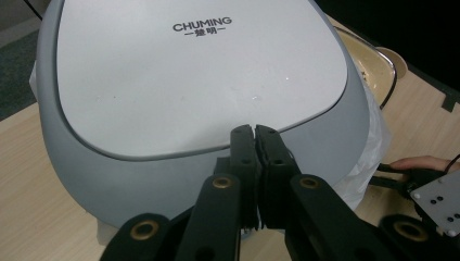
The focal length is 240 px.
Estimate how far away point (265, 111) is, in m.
0.108
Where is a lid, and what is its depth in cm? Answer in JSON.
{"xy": [179, 70], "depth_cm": 11.1}
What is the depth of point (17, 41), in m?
1.218
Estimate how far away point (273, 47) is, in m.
0.137
